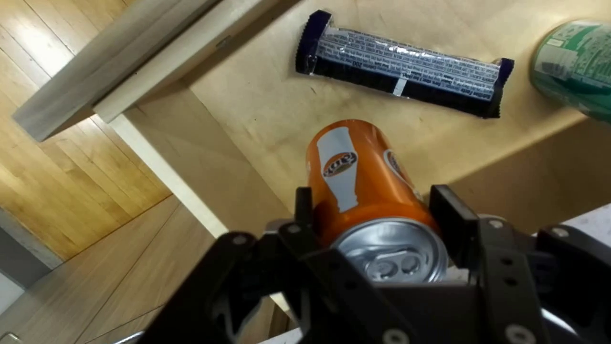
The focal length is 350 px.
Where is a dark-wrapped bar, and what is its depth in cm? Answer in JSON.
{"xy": [404, 71], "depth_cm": 25.0}
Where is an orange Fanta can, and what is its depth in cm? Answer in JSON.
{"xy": [365, 165], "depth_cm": 16.5}
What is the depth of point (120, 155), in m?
1.153
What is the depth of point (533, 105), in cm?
27.3
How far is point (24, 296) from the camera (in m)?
1.251
